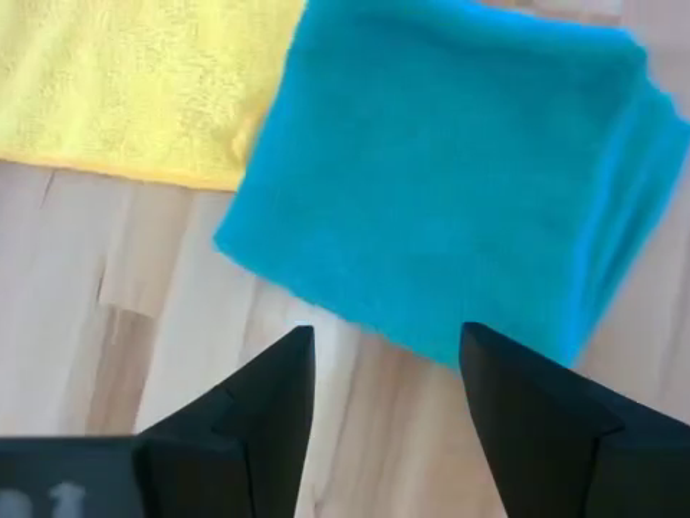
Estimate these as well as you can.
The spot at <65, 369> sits 235 mm from the camera.
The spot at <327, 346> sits 210 mm from the camera.
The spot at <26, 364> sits 240 mm from the camera.
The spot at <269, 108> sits 226 mm from the camera.
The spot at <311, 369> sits 94 mm from the camera.
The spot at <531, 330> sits 188 mm from the camera.
